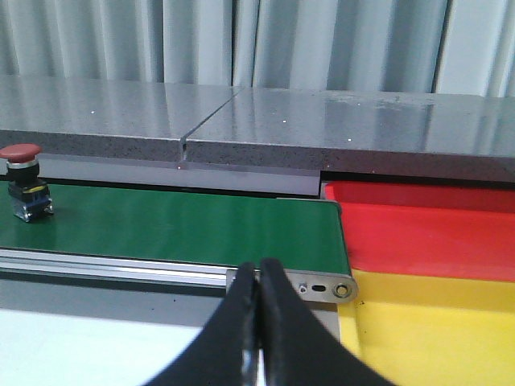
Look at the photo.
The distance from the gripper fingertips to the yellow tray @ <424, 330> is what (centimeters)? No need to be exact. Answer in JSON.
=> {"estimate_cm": 32}
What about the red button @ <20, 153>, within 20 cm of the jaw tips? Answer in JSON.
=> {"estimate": false}
